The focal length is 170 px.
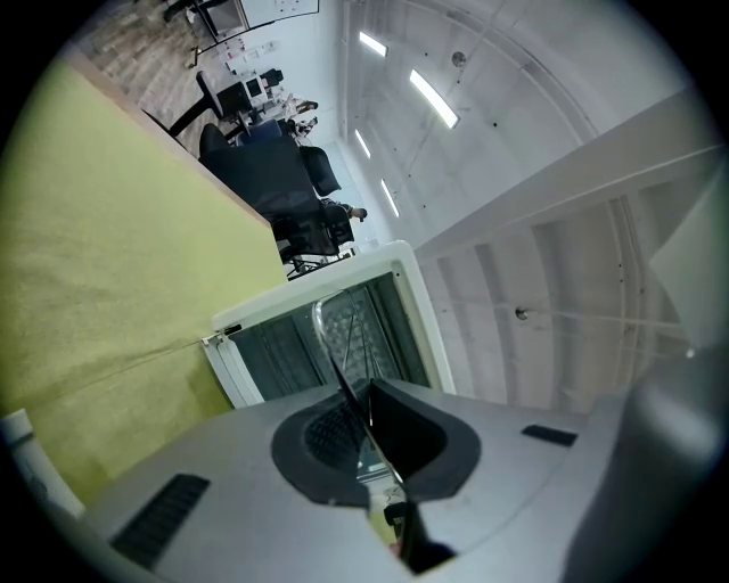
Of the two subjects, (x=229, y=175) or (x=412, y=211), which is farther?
(x=412, y=211)

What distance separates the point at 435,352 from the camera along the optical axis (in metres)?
0.19

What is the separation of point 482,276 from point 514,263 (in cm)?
85.6

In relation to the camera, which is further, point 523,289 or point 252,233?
point 523,289

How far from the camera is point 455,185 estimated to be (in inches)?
117.66

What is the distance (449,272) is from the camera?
13.911 feet

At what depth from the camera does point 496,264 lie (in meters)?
2.86

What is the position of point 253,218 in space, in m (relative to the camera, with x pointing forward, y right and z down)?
(0.446, -0.346, -0.235)

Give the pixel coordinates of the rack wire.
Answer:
[336,341]

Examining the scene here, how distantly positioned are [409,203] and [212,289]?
5239mm

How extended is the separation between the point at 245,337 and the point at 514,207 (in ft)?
5.34

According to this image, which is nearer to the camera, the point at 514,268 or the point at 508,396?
the point at 514,268

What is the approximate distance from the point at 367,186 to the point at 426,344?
6334 mm

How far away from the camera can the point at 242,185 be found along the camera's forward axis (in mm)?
676

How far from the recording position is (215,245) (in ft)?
0.82

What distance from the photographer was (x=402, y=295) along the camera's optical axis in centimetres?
19.5

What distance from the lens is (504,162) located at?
1.83m

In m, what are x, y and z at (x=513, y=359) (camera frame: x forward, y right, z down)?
(2.989, 3.232, 1.427)
